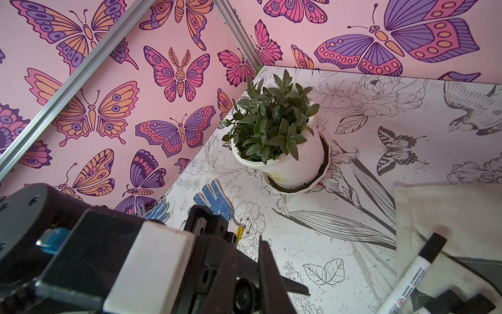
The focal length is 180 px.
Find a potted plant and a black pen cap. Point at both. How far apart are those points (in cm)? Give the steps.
Potted plant: at (272, 135), depth ≈ 25.8 cm
Black pen cap: at (434, 244), depth ≈ 22.1 cm
Difference across the image ≈ 23.8 cm
Depth difference = 25.8 − 22.1 = 3.7 cm
Distance = √(difference across the image² + depth difference²) = √(23.8² + 3.7²) = 24.1 cm
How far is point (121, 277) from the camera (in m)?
0.064
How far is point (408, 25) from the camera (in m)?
0.311
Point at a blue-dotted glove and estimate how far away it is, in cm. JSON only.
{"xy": [159, 213], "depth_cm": 62.2}
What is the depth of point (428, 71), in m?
0.342
